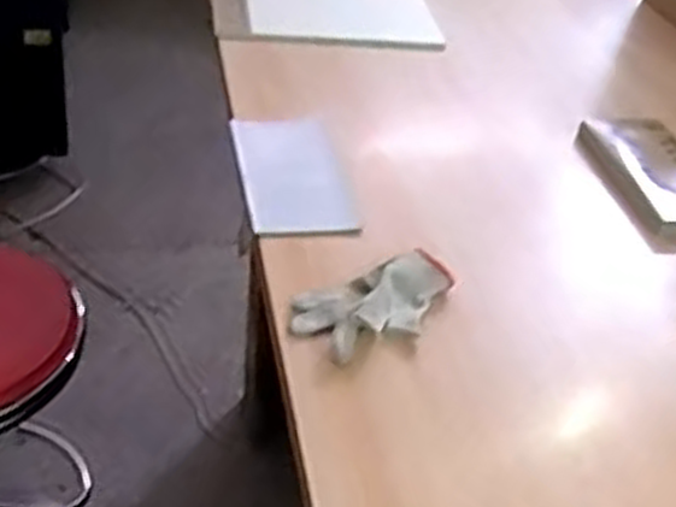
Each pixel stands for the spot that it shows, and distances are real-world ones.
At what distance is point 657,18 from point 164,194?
3.930ft

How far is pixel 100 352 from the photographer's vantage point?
2.015m

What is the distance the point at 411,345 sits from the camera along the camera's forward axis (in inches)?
36.55

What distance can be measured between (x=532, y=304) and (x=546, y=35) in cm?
77.7

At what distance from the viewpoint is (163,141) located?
2.454 metres

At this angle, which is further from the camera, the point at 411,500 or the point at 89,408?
the point at 89,408

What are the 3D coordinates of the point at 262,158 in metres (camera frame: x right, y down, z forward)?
(-0.092, -0.116, 1.170)

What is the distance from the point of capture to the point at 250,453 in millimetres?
1749

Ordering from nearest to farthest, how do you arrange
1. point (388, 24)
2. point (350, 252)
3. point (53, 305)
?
point (350, 252) → point (53, 305) → point (388, 24)

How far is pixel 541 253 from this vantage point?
1068mm

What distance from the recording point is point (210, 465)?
1758 millimetres

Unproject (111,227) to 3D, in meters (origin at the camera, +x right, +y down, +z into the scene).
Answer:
(-0.532, -0.062, 2.287)

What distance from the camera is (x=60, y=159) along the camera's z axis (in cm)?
245.3

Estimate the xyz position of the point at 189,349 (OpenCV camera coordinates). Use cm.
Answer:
(-30.4, 19.8, 198.9)

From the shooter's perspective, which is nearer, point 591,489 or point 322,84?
point 591,489

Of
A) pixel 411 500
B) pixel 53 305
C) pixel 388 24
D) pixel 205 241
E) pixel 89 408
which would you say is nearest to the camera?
pixel 411 500

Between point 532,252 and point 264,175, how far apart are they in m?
0.334

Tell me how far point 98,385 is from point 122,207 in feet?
1.806

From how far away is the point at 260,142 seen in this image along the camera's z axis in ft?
3.857

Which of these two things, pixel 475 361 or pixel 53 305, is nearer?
pixel 475 361

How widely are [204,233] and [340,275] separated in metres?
1.233

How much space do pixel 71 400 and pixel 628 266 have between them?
1196 mm

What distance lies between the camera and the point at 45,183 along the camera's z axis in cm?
240.8
